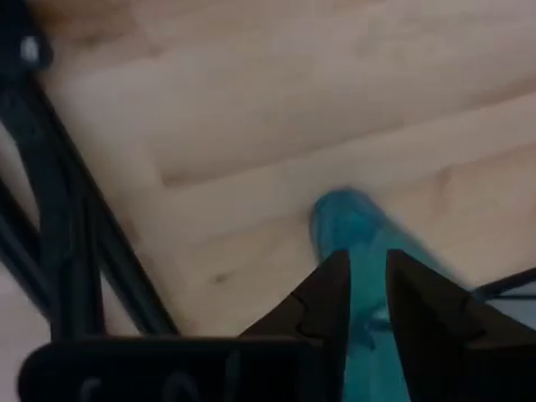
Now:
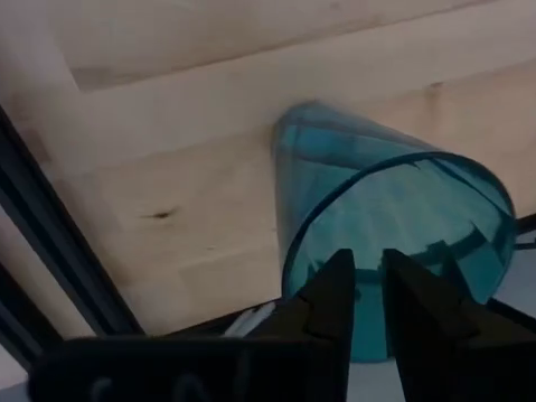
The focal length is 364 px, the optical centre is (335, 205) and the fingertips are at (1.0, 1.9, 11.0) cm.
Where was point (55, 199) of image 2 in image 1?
[140, 268]
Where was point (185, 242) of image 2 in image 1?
[236, 298]
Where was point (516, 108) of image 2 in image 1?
[516, 183]
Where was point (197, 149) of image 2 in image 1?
[251, 228]
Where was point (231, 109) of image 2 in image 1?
[279, 197]
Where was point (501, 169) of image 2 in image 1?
[504, 235]
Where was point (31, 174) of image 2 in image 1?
[126, 251]
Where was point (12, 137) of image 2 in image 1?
[113, 223]
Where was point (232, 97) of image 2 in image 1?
[281, 188]
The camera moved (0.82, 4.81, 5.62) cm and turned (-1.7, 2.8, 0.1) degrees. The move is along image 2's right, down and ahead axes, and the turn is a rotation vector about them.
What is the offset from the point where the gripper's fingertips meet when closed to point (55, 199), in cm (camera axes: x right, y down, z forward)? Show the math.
In image 1: (140, 268)
Lens distortion: small
Without the rotation = (140, 268) rotated by (1.7, -2.8, -0.1) degrees = (118, 259)
Shift in x = 118 - 55 = 63 px
Pixels from centre = 118 - 335 = -217 px
Depth = (focal length * move right - pixels from centre * move ahead) / shift = (364 * 0.82 - (-217) * 5.62) / 63 = (298.48 - (-1219.54)) / 63 = 1518.02 / 63 = 24.1 cm
Right of the camera ≈ -18.8 cm
Down from the camera ≈ -0.4 cm
From the fingertips = (right, down, depth) - fingertips = (-18.8, -0.4, 24.1) - (1.0, 1.9, 11.0) = (-19.8, -2.3, 13.1) cm
Between the fingers? no
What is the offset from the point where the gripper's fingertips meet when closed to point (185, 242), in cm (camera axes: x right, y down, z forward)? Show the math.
In image 1: (236, 298)
Lens distortion: small
Without the rotation = (236, 298) rotated by (1.7, -2.8, -0.1) degrees = (218, 288)
Shift in y = 288 - 242 = 46 px
Pixels from centre = 288 - 205 = 83 px
Depth = (focal length * move down - pixels from centre * move ahead) / shift = (364 * 4.81 - 83 * 5.62) / 46 = (1750.84 - 466.46) / 46 = 1284.38 / 46 = 27.9 cm
Right of the camera = (x - centre x) * depth / focal length = (185 - 335) * 27.9 / 364 = -11.5 cm
Down from the camera = (y - centre y) * depth / focal length = (242 - 205) * 27.9 / 364 = 2.8 cm
From the fingertips = (right, down, depth) - fingertips = (-11.5, 2.8, 27.9) - (1.0, 1.9, 11.0) = (-12.5, 0.9, 16.9) cm
Between the fingers? no
